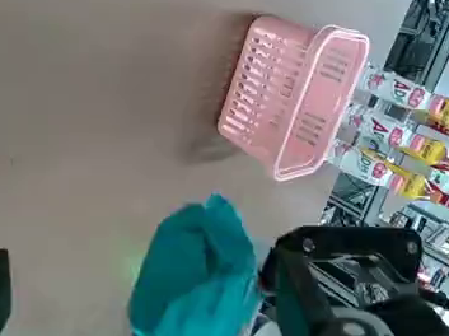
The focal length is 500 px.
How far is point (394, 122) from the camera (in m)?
1.183
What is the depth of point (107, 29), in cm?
64.2
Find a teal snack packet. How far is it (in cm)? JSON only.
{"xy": [195, 285], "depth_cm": 20.0}
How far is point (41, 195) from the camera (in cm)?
67.6
